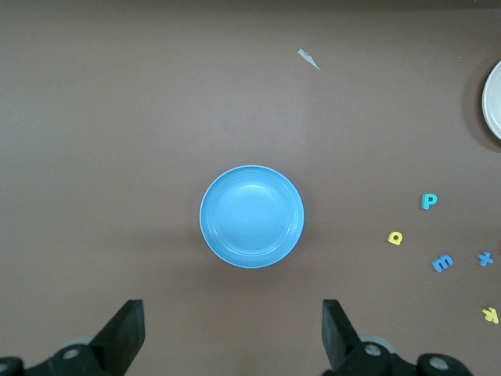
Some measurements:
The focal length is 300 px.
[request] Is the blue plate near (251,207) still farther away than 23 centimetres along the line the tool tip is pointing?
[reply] Yes.
